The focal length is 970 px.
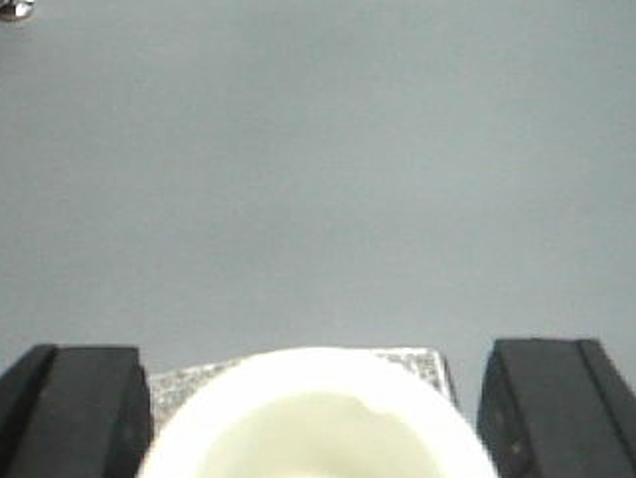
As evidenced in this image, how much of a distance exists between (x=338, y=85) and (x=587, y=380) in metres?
1.769

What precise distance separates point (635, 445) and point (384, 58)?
1.861 meters

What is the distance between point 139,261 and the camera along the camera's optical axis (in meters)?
1.535

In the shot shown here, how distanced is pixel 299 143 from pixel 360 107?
0.511ft

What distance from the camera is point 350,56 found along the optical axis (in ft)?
6.315

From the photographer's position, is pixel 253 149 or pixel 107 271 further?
pixel 253 149

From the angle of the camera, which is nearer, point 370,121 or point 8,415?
point 8,415

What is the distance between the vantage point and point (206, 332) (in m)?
1.456

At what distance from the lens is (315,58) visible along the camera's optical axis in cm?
191.2

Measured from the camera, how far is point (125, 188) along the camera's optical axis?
163.9 cm

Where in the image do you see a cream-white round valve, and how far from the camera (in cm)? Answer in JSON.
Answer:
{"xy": [318, 477], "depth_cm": 13.5}

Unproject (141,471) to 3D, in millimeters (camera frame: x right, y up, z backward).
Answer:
(-22, -28, -124)

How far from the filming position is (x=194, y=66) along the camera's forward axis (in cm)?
186.8

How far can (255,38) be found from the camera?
1.940 metres

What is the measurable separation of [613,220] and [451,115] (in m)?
0.353

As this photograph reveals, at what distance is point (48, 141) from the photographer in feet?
5.589

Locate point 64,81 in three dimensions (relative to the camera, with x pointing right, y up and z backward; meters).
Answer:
(-0.481, 0.297, -1.810)

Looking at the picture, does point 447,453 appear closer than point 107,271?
Yes
